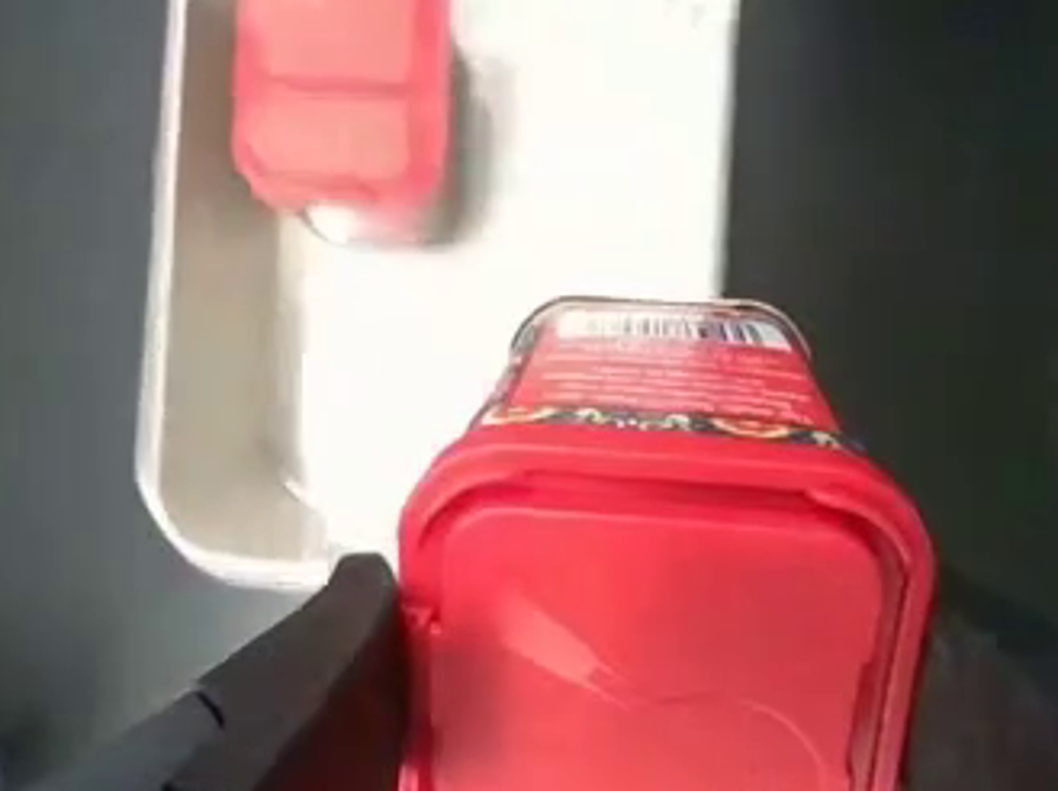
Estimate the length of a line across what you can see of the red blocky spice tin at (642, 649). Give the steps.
Physical span ≈ 4.3 cm
Edges: (414, 645), (918, 656)
Apparent span = sqrt((918 - 414)^2 + (656 - 645)^2) = 504 px
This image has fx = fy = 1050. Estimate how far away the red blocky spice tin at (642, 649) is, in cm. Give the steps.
Distance from the camera = focal length * physical span / apparent span = 1050 * 4.3 / 504 = 9.0 cm
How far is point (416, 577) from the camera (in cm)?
8.9
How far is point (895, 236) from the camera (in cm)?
32.8
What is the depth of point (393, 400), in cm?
31.8
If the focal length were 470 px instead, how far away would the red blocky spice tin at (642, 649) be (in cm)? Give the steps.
Distance from the camera = focal length * physical span / apparent span = 470 * 4.3 / 504 = 4.0 cm
